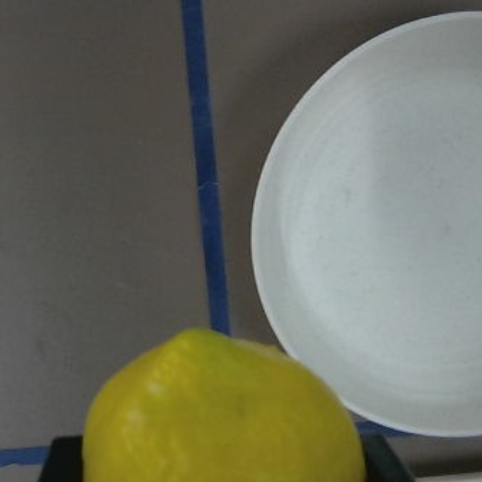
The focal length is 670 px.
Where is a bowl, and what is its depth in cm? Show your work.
Location: (438, 228)
Edges: (438, 16), (438, 435)
Size in the image = 435 - 16 = 419 px
True size: about 19.8 cm
Depth = focal length * true size / size in the image = 670 * 19.8 / 419 = 31.7 cm
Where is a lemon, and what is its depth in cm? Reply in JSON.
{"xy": [226, 468], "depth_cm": 12.0}
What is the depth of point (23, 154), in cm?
33.0
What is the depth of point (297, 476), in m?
0.122
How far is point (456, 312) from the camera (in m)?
0.339
